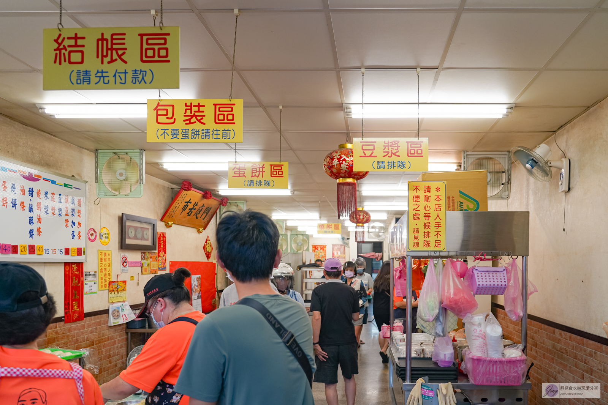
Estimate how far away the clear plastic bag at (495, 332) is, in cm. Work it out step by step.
Edges: (491, 312), (495, 357)
True size: about 35.0 cm
Apparent size = sqrt((495 - 491)^2 + (357 - 312)^2) = 45 px
Focal length: about 460 px
Depth = focal length * true size / apparent size = 460 * 35.0 / 45 = 357.8 cm
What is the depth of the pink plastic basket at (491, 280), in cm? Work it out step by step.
Edges: (472, 280), (507, 280)
True size: about 28.1 cm
Apparent size = 507 - 472 = 35 px
Depth = focal length * true size / apparent size = 460 * 28.1 / 35 = 369.3 cm
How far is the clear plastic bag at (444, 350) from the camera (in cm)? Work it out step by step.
Edges: (447, 334), (447, 366)
True size: about 26.1 cm
Apparent size = 366 - 334 = 32 px
Depth = focal length * true size / apparent size = 460 * 26.1 / 32 = 375.2 cm
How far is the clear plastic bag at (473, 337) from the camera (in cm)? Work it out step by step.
Edges: (476, 314), (478, 355)
True size: about 32.3 cm
Apparent size = sqrt((478 - 476)^2 + (355 - 314)^2) = 41 px
Depth = focal length * true size / apparent size = 460 * 32.3 / 41 = 362.4 cm
